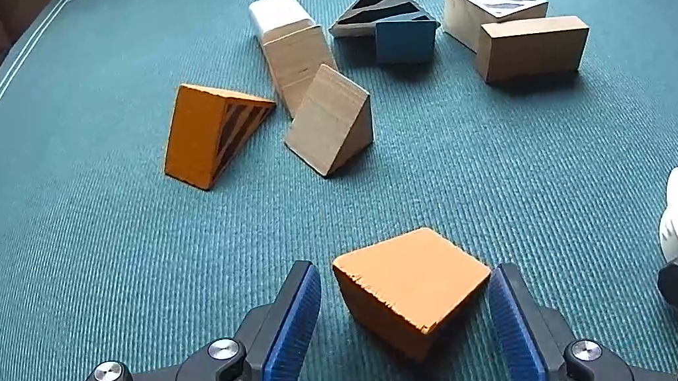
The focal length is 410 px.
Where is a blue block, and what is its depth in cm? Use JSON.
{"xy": [402, 40], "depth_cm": 19.7}
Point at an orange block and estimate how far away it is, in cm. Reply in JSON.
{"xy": [402, 288], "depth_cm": 10.4}
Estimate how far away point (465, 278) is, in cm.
11.5
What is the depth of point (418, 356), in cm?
11.0
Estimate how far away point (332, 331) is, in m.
0.122
